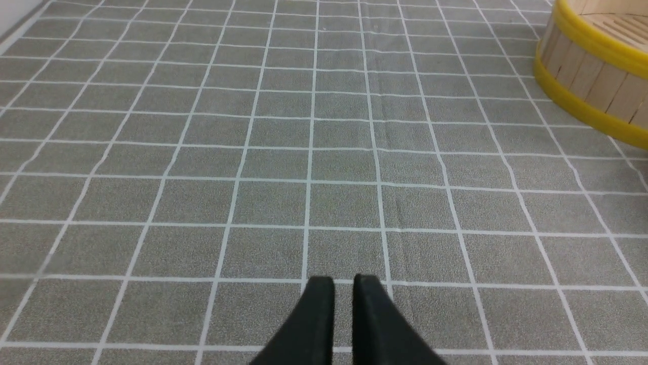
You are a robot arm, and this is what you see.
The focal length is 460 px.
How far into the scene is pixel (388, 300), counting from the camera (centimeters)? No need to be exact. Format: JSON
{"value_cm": 10}
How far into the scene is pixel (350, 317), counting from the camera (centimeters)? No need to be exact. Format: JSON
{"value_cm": 24}
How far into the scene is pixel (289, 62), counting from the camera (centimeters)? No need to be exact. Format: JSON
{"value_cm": 44}
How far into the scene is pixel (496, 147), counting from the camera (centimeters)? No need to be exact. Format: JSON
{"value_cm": 36}
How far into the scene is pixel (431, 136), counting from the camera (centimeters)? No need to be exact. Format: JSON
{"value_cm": 36}
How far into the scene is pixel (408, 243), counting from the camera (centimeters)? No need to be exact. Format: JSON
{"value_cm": 28}
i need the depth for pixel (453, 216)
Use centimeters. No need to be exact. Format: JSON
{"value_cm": 30}
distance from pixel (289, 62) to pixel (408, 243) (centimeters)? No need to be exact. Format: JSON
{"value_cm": 23}
